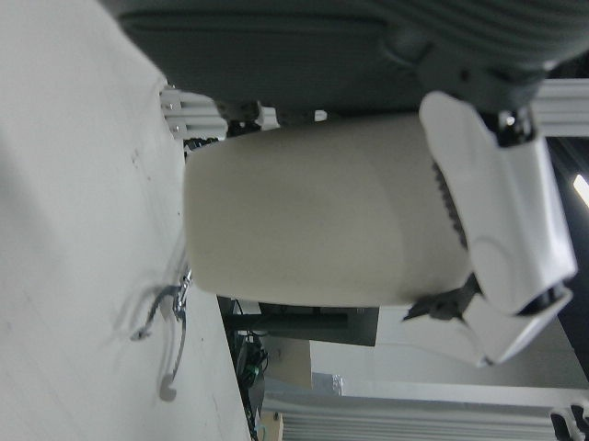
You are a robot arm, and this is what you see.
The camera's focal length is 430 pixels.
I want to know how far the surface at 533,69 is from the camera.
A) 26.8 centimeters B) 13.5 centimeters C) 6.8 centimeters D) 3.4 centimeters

C) 6.8 centimeters

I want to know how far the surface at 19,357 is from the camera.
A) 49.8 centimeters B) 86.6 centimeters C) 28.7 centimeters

C) 28.7 centimeters

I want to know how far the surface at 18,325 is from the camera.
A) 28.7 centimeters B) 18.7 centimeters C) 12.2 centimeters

A) 28.7 centimeters

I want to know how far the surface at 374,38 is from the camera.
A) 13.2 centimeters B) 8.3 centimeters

B) 8.3 centimeters

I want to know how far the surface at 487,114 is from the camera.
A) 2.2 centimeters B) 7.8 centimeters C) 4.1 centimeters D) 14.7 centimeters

B) 7.8 centimeters

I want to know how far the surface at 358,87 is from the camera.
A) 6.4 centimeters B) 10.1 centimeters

B) 10.1 centimeters

